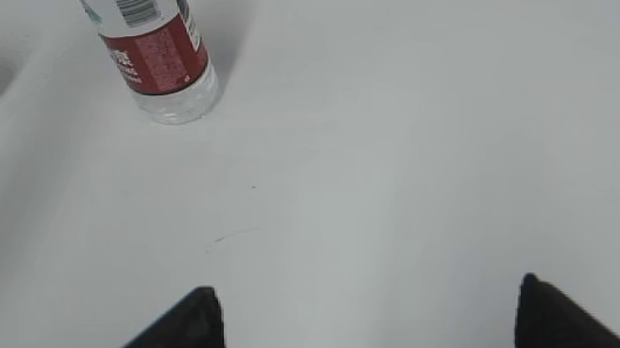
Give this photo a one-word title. Bottle
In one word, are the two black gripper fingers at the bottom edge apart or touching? Apart
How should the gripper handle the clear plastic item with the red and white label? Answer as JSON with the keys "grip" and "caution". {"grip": "close the fingers around its sides", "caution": "squeeze gently so the plastic does not crush"}
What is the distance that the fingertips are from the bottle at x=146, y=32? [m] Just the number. 0.311
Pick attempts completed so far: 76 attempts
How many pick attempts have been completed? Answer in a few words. 76 attempts
